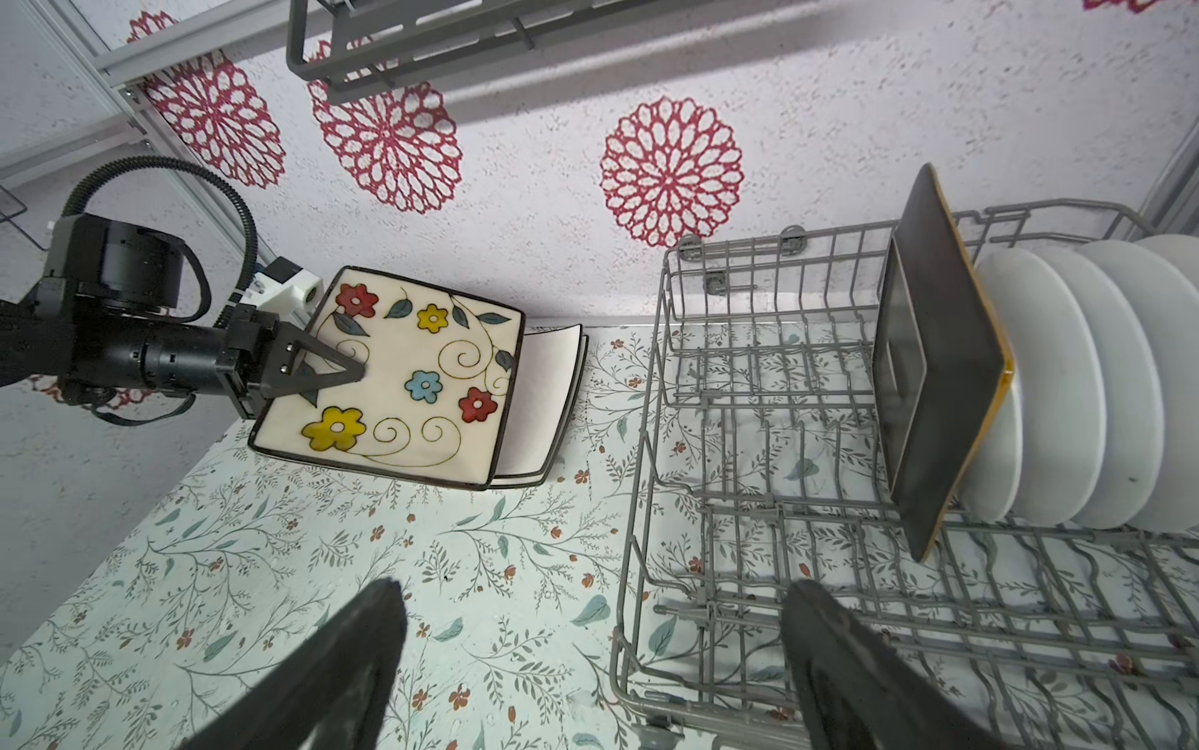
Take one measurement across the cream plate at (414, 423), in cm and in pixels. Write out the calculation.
True span ~ 21.4 cm
Edge pixels: (368, 473), (411, 280)
Span in pixels = sqrt((411 - 368)**2 + (473 - 280)**2) = 198 px
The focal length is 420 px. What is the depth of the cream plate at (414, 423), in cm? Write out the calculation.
Distance from the camera = focal length * true span / span in pixels = 420 * 21.4 / 198 = 45.4 cm
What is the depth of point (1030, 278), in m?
0.255
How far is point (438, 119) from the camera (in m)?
0.527
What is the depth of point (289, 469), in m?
0.573
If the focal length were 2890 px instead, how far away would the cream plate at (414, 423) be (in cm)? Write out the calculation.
Distance from the camera = focal length * true span / span in pixels = 2890 * 21.4 / 198 = 312.4 cm
